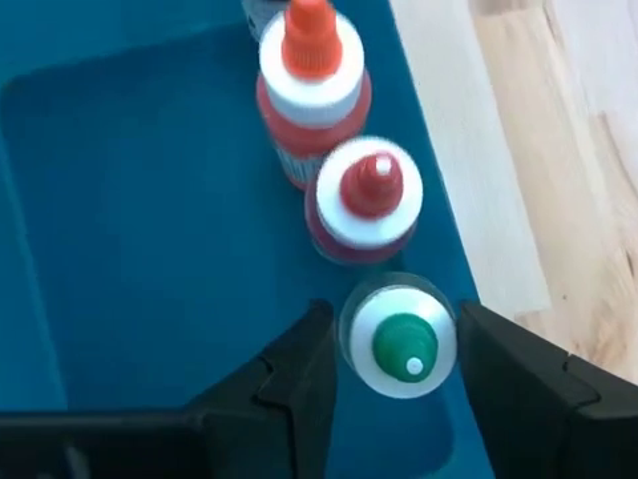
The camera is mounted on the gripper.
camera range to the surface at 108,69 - 0.216 metres
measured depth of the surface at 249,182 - 0.210 metres
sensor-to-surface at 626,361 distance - 0.198 metres
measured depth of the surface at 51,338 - 0.207 metres
